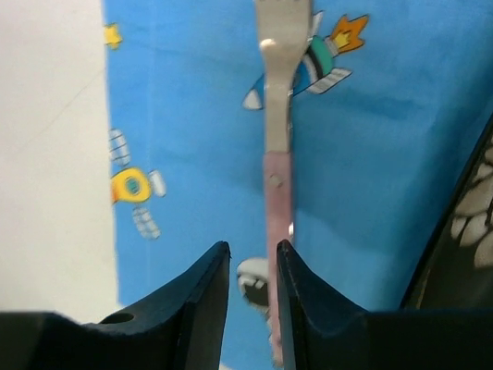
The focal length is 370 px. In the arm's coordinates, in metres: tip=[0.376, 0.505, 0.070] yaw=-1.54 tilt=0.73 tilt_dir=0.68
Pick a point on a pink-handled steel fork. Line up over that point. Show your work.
Pink-handled steel fork: at (283, 7)
Going straight down, the gripper lands at: (278, 228)
Error right in the image ≈ 0.004 m
Error up in the image ≈ 0.091 m
Image right, in the arm's axes = (cos(yaw), sin(yaw)) = (cos(-1.54), sin(-1.54)) = (0.031, -1.000)
Image up, in the arm's axes = (-sin(yaw), cos(yaw)) = (1.000, 0.031)
Move = error right · image right + error up · image up = 0.004 · (0.031, -1.000) + 0.091 · (1.000, 0.031) = (0.091, -0.001) m
Target = tip + move = (0.376, 0.505) + (0.091, -0.001) = (0.467, 0.504) m
Length of the move = √(0.091² + (-0.001)²) = 0.091 m
Lined up before moving (within 0.02 m)? 0.091 ≥ 0.02, so no
